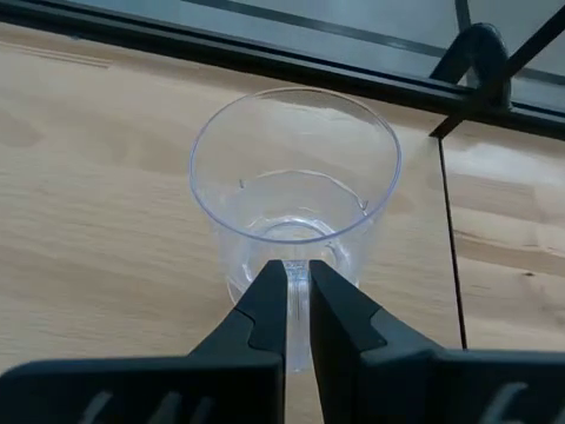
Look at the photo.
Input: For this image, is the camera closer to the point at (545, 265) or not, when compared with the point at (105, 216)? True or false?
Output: False
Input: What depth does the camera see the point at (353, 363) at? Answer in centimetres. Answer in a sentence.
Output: It's roughly 6.1 centimeters from the lens.
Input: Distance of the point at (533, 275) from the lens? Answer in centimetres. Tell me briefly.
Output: Approximately 30.6 centimeters.
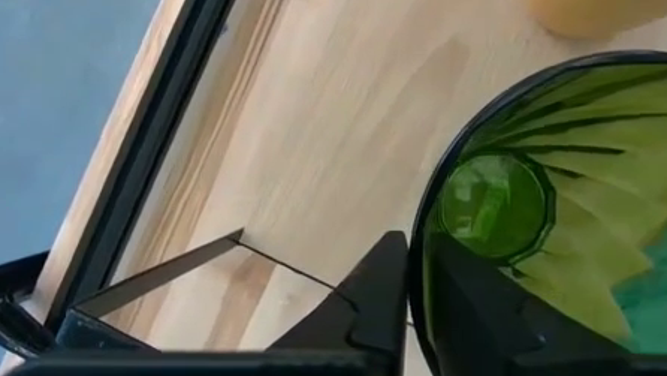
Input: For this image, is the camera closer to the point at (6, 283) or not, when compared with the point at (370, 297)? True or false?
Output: False
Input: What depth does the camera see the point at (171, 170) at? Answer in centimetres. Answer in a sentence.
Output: It's roughly 31.1 centimeters from the lens.
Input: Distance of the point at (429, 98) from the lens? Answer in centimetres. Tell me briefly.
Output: Approximately 27.7 centimeters.
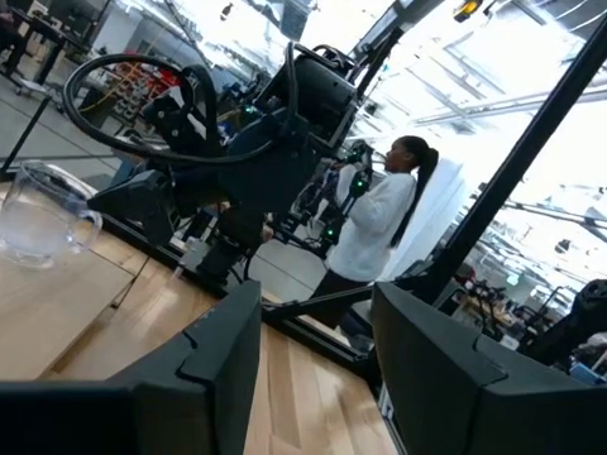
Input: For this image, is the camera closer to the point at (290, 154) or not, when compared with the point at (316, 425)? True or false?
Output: True
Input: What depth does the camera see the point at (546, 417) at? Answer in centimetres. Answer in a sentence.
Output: It's roughly 4.9 centimeters from the lens.
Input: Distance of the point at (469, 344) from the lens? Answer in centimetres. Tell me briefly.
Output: Approximately 7.2 centimeters.
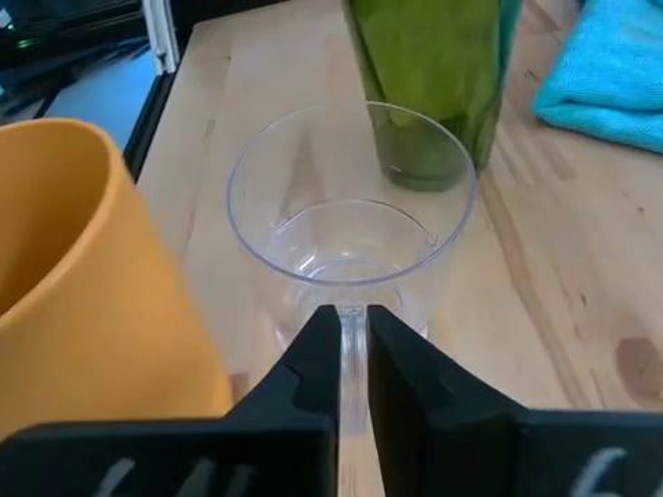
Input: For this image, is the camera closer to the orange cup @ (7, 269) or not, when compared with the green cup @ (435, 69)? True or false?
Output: True
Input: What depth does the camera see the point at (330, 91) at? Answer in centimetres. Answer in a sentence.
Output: It's roughly 35.2 centimeters from the lens.
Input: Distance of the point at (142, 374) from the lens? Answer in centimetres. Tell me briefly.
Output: Approximately 11.5 centimeters.
